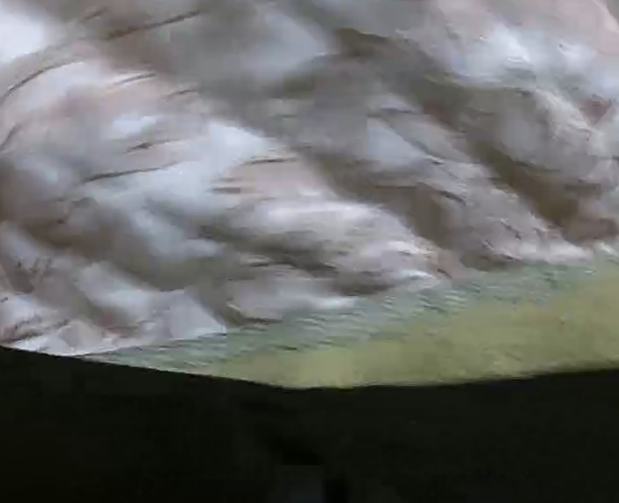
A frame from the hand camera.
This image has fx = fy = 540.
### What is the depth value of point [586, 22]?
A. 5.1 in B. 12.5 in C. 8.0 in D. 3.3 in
A

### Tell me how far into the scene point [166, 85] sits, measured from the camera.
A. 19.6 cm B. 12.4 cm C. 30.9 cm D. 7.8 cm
B

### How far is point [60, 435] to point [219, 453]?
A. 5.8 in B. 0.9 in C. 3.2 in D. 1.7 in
D

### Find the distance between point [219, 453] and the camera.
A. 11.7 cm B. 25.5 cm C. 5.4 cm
A

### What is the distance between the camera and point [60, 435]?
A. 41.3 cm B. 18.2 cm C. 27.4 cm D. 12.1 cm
D

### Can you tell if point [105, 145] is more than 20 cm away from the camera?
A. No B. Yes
A

